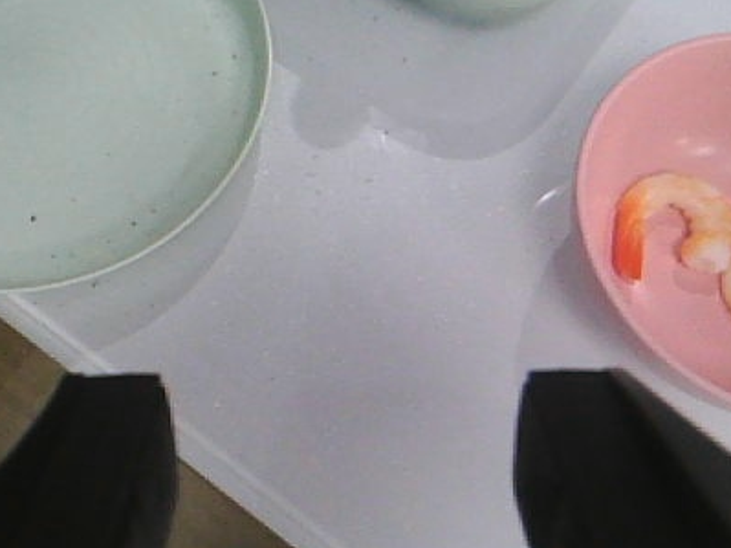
Question: Give the 3D distance separating the spot at (662, 83) and the spot at (667, 325).
Answer: The straight-line distance between the spot at (662, 83) and the spot at (667, 325) is 3.5 in.

Question: So is the spot at (662, 83) further from the camera than 20 in, would you say?
Answer: No.

Question: Camera distance of the spot at (418, 305)?
Answer: The camera sees the spot at (418, 305) at a depth of 13.5 in.

Question: Report the point-to-point distance between the spot at (218, 323) and the spot at (77, 217).
Answer: distance from the spot at (218, 323) to the spot at (77, 217) is roughly 2.6 in

Question: camera to the spot at (218, 323) distance pls
Answer: The spot at (218, 323) lies at roughly 13.1 in from the camera.

Question: So how far is the spot at (24, 112) from the spot at (349, 352)?
Answer: The distance separating the spot at (24, 112) and the spot at (349, 352) is roughly 6.2 in.

